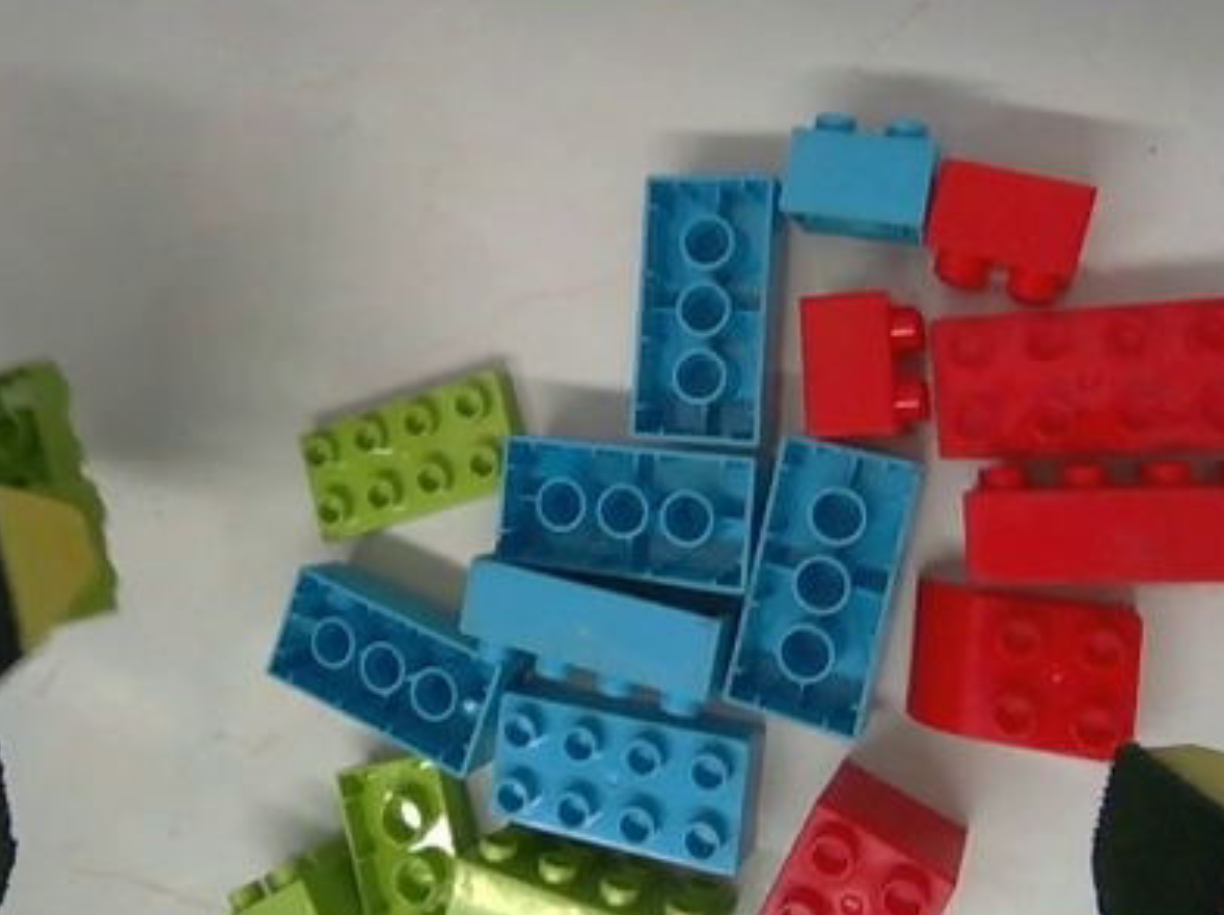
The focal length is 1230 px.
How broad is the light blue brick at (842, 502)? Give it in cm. 3 cm
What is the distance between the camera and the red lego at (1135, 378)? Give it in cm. 26 cm
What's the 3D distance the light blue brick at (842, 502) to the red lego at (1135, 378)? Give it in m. 0.07 m
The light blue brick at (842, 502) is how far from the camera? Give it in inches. 11 in
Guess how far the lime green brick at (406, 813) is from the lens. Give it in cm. 33 cm
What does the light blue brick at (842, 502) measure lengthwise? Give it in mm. 63 mm
